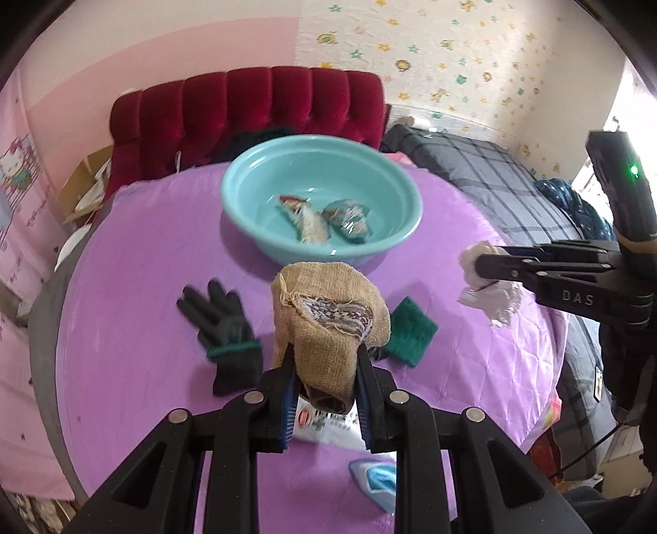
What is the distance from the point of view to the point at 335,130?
982mm

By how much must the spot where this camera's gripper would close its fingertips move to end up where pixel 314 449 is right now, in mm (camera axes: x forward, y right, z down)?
(93, -9, 139)

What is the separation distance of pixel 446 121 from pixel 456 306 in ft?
4.94

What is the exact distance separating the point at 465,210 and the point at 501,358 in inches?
12.64

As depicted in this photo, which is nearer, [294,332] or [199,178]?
[294,332]

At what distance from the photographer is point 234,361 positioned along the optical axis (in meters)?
0.23

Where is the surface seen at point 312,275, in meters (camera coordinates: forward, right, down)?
(0.119, -0.005, -0.004)

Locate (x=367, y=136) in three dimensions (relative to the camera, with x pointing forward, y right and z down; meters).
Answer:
(1.052, 0.211, -0.708)

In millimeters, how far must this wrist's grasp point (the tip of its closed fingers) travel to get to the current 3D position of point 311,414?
135

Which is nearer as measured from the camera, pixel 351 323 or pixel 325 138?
pixel 351 323

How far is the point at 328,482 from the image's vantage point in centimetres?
20.4

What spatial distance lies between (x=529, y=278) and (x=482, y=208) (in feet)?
3.18

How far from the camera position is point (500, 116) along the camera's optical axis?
49.67 inches

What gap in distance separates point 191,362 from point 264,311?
110 mm

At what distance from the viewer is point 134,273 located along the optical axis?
0.29 m

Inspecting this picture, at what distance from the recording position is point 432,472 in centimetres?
4.3

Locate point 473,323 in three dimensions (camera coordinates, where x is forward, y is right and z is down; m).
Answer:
(0.322, 0.220, 0.058)

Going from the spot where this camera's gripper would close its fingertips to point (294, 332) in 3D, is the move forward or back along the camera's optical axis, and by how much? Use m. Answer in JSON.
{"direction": "back", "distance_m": 0.031}

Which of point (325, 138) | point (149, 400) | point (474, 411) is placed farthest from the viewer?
point (325, 138)

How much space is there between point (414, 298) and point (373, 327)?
9.91 inches

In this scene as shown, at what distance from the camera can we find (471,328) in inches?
12.49

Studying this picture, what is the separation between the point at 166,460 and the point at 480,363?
36.1cm

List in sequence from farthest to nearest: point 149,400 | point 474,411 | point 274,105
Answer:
point 274,105
point 149,400
point 474,411

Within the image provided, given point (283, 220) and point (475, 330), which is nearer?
point (475, 330)

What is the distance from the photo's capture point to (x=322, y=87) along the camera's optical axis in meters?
0.85

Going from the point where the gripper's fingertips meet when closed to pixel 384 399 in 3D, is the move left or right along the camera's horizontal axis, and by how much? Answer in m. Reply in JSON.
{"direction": "right", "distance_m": 0.020}

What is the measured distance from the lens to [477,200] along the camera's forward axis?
2.943ft
